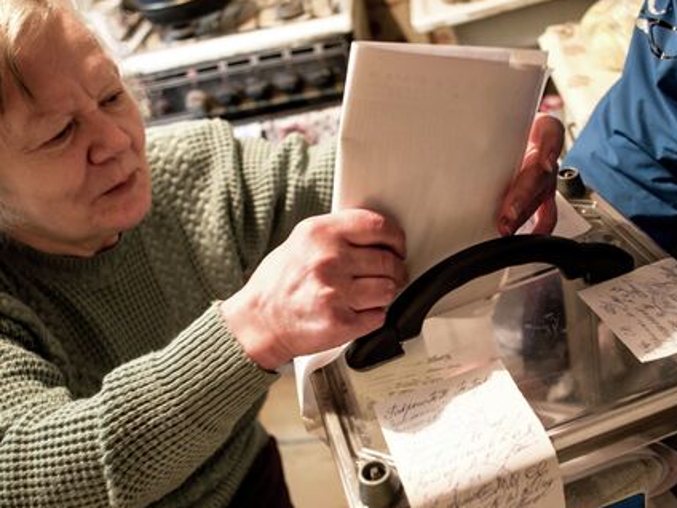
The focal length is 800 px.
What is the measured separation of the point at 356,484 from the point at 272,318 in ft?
0.59

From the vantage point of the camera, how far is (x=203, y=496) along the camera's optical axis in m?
0.96

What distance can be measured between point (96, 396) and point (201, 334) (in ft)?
0.36

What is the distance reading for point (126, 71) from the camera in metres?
1.08

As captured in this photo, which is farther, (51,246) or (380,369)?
(51,246)

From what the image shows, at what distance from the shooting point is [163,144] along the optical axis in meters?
1.03

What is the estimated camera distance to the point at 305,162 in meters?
1.03

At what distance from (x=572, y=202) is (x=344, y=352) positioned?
0.94ft

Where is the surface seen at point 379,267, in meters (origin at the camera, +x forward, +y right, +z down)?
(0.59, 0.03, 0.01)

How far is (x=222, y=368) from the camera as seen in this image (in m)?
0.69

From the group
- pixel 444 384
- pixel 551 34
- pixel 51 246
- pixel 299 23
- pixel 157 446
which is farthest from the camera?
pixel 299 23

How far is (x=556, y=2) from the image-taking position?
5.54 ft

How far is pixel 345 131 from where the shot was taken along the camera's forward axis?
1.79ft

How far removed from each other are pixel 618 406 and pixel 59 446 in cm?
47

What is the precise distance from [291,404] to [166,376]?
127 centimetres

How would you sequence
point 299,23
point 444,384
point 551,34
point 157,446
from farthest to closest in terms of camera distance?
point 299,23 > point 551,34 > point 157,446 > point 444,384

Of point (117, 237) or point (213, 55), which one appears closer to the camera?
point (117, 237)

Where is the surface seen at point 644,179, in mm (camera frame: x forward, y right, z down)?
(847, 328, -80)

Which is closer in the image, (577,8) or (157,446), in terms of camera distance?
(157,446)

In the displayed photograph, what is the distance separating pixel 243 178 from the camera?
3.37 feet

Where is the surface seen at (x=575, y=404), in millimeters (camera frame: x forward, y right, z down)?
(542, 162, 103)

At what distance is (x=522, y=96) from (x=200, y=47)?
53.6 inches

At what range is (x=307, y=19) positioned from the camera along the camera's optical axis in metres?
1.82
